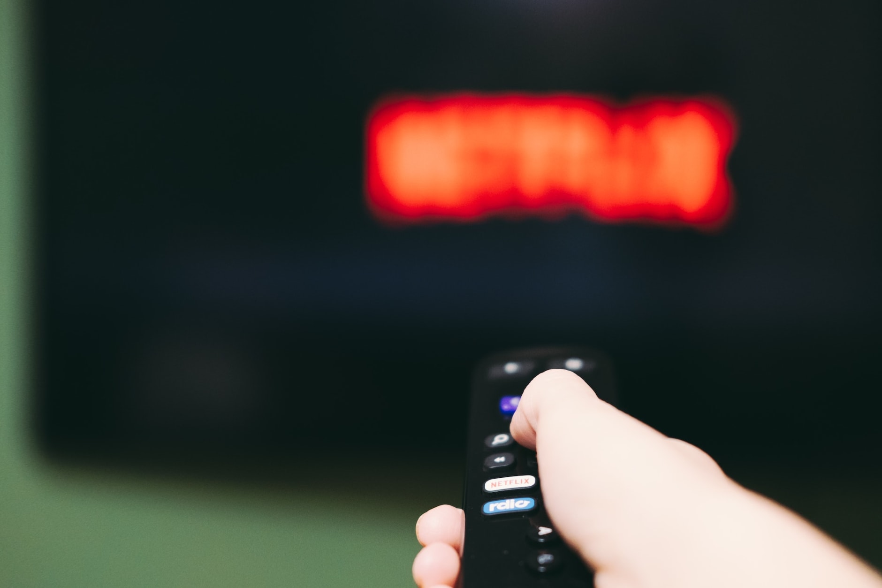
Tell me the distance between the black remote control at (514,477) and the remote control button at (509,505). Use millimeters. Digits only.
14
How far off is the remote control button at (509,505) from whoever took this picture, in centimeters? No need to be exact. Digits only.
30
